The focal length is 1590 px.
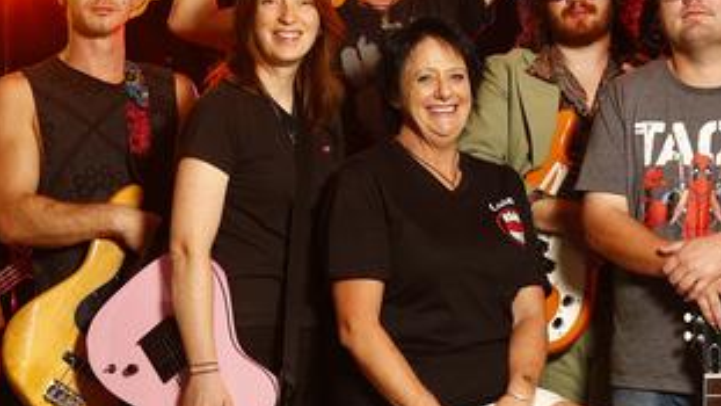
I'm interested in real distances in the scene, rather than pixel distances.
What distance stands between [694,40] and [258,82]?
92 centimetres

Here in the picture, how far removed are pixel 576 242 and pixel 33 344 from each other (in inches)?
49.1

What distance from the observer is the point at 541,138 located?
3.74 metres

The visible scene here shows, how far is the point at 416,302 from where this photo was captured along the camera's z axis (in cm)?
324

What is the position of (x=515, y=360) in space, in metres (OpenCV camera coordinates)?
(0.32, 0.32, 3.27)

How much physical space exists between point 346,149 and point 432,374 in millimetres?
646

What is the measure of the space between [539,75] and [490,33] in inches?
191

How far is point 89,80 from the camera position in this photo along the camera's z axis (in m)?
3.52

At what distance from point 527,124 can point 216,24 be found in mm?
766

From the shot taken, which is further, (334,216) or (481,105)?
(481,105)

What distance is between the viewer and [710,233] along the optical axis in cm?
329

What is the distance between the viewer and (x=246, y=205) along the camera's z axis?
3.29 metres

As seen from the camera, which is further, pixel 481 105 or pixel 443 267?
pixel 481 105

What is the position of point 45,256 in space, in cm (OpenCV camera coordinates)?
(-69, 12, 351)

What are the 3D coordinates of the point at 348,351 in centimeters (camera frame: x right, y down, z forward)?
(-2, 30, 322)

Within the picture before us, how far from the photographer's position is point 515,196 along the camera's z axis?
340 cm

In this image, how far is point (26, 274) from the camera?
12.0 ft

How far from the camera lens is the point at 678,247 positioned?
3221 mm

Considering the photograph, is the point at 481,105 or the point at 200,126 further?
the point at 481,105

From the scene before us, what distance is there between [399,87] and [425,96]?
9 cm

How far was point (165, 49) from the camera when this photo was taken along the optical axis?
8.54 metres
